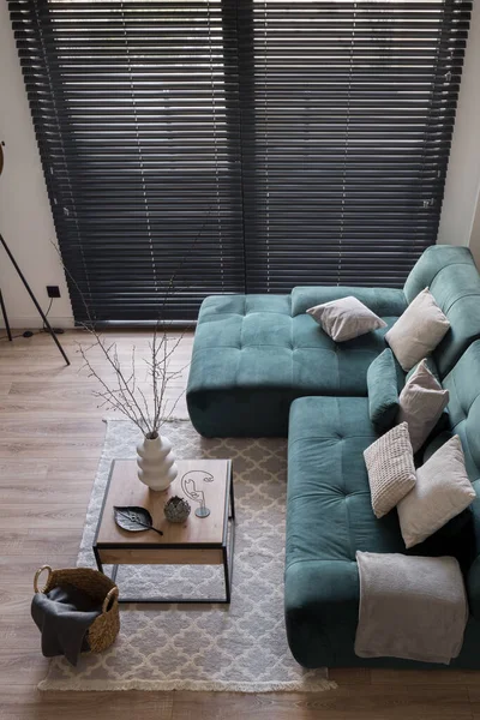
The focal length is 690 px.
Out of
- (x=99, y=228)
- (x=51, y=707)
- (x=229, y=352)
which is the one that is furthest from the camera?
(x=99, y=228)

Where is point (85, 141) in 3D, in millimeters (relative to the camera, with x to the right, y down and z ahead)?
(-947, -1344, 4250)

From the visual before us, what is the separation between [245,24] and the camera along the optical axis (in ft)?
12.7

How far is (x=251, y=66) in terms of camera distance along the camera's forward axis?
13.1 feet

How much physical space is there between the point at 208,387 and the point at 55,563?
3.68ft

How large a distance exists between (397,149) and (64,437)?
103 inches

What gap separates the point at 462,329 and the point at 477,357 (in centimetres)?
25

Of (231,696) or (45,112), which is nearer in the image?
(231,696)

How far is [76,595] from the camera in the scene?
284 cm

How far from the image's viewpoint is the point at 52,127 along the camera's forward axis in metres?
4.22

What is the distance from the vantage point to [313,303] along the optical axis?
409cm

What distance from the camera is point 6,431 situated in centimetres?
396

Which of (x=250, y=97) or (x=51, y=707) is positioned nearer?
(x=51, y=707)

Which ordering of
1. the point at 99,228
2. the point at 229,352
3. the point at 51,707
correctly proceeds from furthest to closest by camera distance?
the point at 99,228
the point at 229,352
the point at 51,707

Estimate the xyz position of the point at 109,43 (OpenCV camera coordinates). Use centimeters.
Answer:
(-74, -180, 395)

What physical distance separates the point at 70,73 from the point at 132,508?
8.65ft

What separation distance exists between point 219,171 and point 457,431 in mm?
2269

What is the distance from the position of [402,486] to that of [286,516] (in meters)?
0.64

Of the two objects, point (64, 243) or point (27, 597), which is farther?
point (64, 243)

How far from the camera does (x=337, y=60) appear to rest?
3.96m

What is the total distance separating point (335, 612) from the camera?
8.10ft

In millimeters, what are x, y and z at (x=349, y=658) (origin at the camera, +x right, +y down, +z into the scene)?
(410, 1114, 2586)

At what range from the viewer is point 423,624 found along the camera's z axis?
243 centimetres
